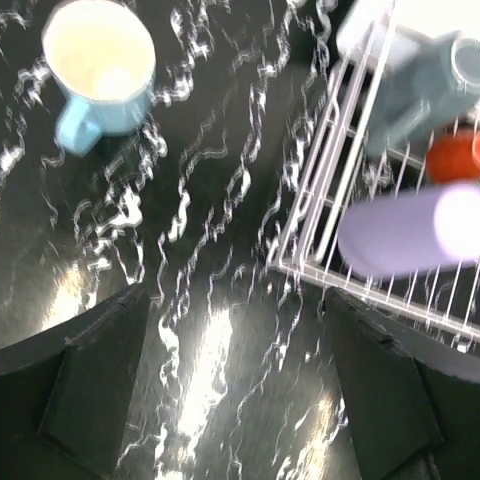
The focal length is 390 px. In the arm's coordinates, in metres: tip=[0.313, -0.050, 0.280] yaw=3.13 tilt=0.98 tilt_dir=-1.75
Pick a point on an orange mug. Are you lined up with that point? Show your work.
Orange mug: at (465, 155)
Going straight down, the gripper lands at: (177, 284)
Error right in the image ≈ 0.285 m
Error up in the image ≈ 0.137 m
Image right, in the arm's axes = (cos(yaw), sin(yaw)) = (cos(3.13), sin(3.13)) = (-1.000, 0.012)
Image up, in the arm's axes = (-sin(yaw), cos(yaw)) = (-0.012, -1.000)
Move = error right * image right + error up * image up = 0.285 * (-1.000, 0.012) + 0.137 * (-0.012, -1.000) = (-0.287, -0.134) m
Goal = tip + move = (0.313, -0.050) + (-0.287, -0.134) = (0.026, -0.184) m
Distance to move = sqrt((-0.287)^2 + (-0.134)^2) = 0.317 m
Lined up (within 0.02 m)? 0.317 >= 0.02, so no
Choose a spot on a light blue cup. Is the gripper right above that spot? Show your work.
Light blue cup: at (96, 44)
Going straight down, the gripper lands at: (177, 284)
Error right in the image ≈ -0.084 m
Error up in the image ≈ 0.214 m
Image right, in the arm's axes = (cos(yaw), sin(yaw)) = (cos(3.13), sin(3.13)) = (-1.000, 0.012)
Image up, in the arm's axes = (-sin(yaw), cos(yaw)) = (-0.012, -1.000)
Move = error right * image right + error up * image up = -0.084 * (-1.000, 0.012) + 0.214 * (-0.012, -1.000) = (0.081, -0.215) m
Goal = tip + move = (0.313, -0.050) + (0.081, -0.215) = (0.394, -0.265) m
Distance to move = sqrt(0.081^2 + (-0.215)^2) = 0.230 m
Lined up (within 0.02 m)? 0.230 >= 0.02, so no
